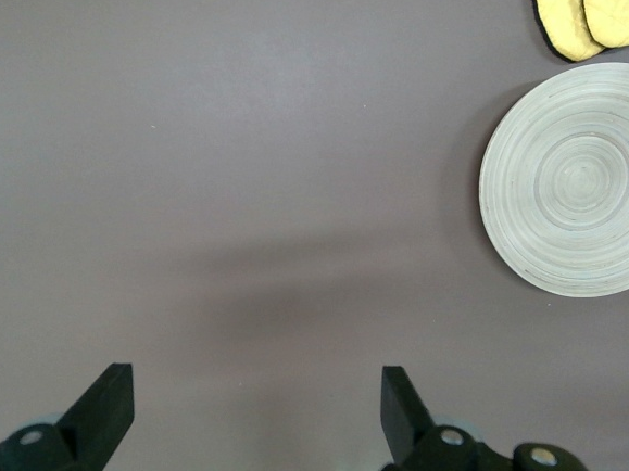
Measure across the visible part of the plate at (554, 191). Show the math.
True size ≈ 27.9 cm
Edge pixels: (554, 77), (554, 292)
Size in pixels = 292 - 77 = 215 px
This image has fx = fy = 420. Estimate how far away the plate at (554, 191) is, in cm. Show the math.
Distance from the camera = focal length * true size / size in pixels = 420 * 27.9 / 215 = 54.5 cm
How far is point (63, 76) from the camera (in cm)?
54.4
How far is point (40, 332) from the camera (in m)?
0.60
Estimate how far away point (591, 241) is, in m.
0.56
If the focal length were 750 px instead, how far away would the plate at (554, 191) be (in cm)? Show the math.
Distance from the camera = focal length * true size / size in pixels = 750 * 27.9 / 215 = 97.3 cm
